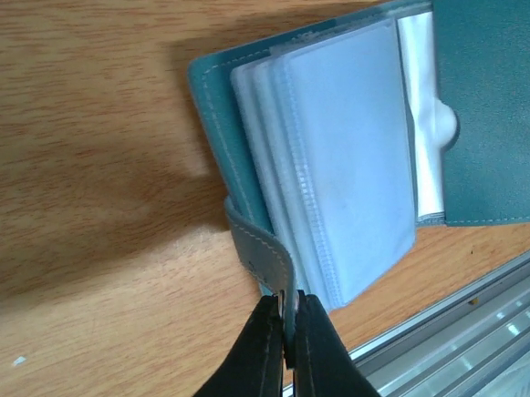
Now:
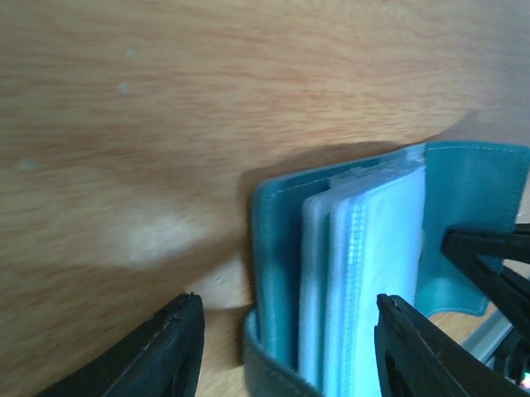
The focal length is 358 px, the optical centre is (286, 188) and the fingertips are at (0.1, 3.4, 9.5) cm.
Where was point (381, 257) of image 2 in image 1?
[335, 125]
